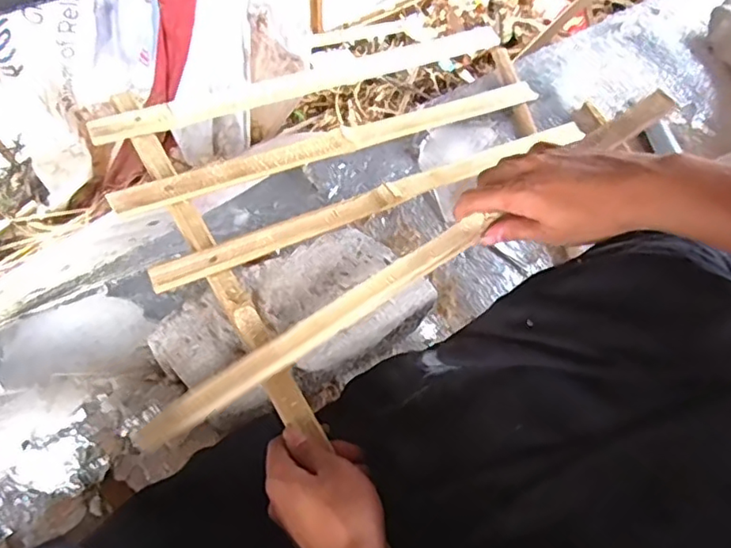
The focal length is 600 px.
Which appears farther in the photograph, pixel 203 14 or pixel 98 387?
pixel 203 14

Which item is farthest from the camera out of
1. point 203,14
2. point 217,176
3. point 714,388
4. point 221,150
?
point 221,150

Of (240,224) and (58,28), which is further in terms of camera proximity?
(58,28)

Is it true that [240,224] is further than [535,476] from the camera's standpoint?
Yes

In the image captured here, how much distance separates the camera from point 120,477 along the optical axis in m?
0.55

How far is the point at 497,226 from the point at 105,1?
77.9 cm

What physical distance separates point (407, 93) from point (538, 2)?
412 mm

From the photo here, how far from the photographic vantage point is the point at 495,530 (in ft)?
1.31

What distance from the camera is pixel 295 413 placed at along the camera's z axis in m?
0.48

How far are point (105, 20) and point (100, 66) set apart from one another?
109 millimetres

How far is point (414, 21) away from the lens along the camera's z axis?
1.48 metres

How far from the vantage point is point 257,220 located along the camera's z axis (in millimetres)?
683

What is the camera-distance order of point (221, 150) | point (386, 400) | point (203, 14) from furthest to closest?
point (221, 150) → point (203, 14) → point (386, 400)

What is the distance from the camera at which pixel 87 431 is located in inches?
21.56

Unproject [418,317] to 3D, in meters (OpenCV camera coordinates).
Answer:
(0.051, 0.042, 0.577)

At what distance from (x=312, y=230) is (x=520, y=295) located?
211 millimetres

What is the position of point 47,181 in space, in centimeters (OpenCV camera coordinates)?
(-64.4, -18.7, 121.3)

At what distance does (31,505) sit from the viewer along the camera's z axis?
53.1 centimetres

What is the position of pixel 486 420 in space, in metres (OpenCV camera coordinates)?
(0.089, 0.109, 0.444)

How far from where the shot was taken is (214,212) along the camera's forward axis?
697 mm

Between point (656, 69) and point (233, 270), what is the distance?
0.61 meters

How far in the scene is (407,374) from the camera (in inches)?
20.03

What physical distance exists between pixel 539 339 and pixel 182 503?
35.3cm
